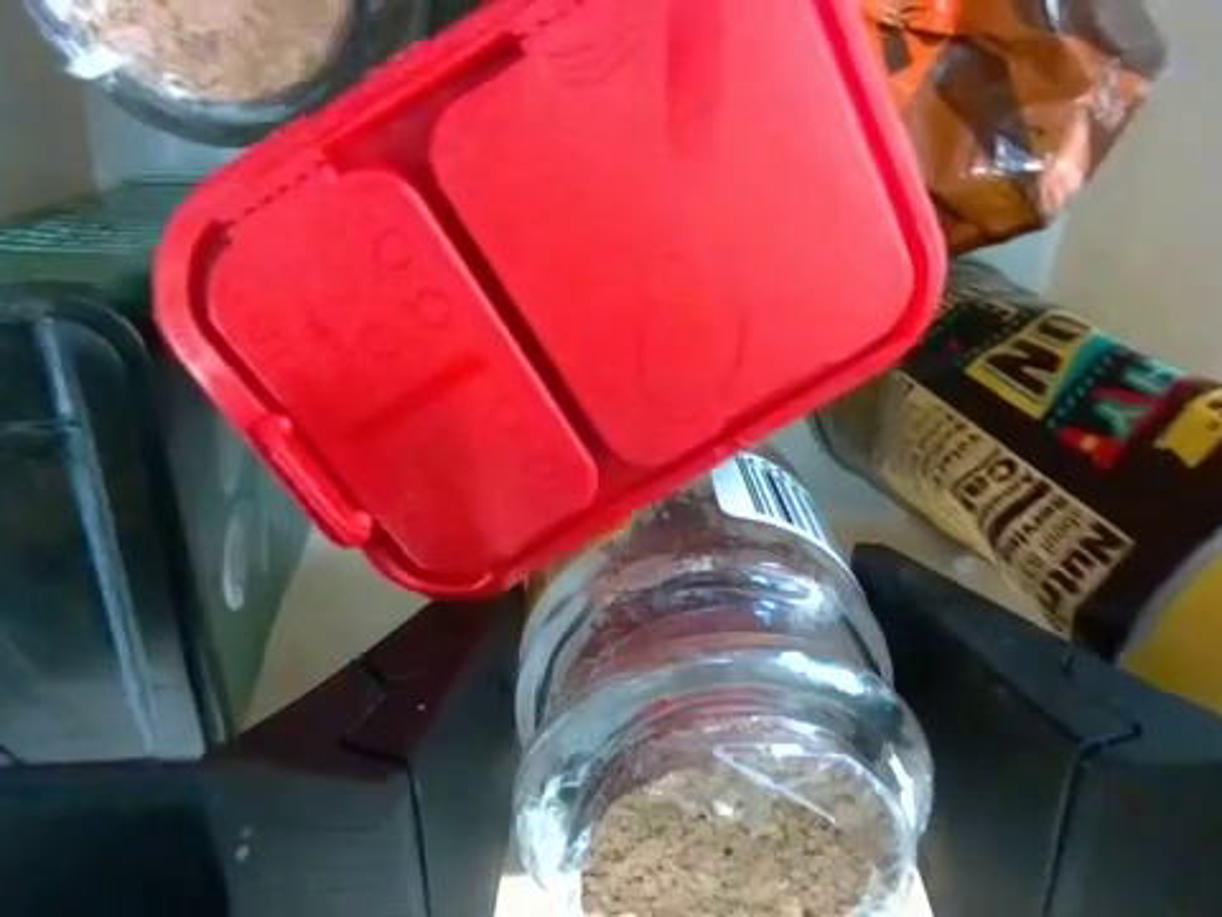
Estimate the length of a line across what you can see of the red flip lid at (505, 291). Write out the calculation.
Real size ≈ 5.9 cm
Endpoints: (250, 441), (885, 69)
Size in pixels = √((885 − 250)² + (441 − 69)²) = 736 px
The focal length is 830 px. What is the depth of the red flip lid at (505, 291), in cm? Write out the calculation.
Distance = focal length × real size ÷ size in pixels = 830 × 5.9 ÷ 736 = 6.7 cm
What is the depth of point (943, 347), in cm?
13.8
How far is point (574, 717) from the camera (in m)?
0.071
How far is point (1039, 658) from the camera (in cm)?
7.3
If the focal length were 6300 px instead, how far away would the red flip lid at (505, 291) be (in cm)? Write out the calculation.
Distance = focal length × real size ÷ size in pixels = 6300 × 5.9 ÷ 736 = 50.5 cm
